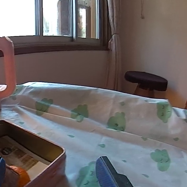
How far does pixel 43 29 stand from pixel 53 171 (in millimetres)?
1469

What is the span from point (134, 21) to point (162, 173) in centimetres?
249.0

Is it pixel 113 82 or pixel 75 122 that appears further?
pixel 113 82

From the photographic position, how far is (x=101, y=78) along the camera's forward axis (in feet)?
7.73

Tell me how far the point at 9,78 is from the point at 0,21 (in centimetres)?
101.9

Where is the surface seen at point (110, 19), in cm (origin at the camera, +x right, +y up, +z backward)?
(29.7, 104.8, -215.0)

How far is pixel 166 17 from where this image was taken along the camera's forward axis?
6.737 feet

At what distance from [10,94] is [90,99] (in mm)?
208

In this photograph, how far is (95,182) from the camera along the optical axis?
0.21 meters

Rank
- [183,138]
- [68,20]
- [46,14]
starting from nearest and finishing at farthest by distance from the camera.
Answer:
[183,138]
[46,14]
[68,20]

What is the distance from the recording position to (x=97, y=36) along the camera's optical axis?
2223mm

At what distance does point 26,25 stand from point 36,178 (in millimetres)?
1440

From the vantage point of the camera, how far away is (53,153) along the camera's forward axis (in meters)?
0.22

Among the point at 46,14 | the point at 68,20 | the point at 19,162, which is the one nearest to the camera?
the point at 19,162

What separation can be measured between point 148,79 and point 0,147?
190.6 centimetres

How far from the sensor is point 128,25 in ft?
7.82

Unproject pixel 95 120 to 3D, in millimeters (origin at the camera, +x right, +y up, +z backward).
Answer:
(4, -62, -374)

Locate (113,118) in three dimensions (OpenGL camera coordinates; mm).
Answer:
(48, -55, -374)

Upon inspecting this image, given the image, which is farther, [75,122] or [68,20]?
[68,20]

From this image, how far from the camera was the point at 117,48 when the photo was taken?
2.29m

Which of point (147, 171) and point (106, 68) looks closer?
point (147, 171)

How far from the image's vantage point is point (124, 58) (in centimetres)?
253.9

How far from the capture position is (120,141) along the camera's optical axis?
1.043ft
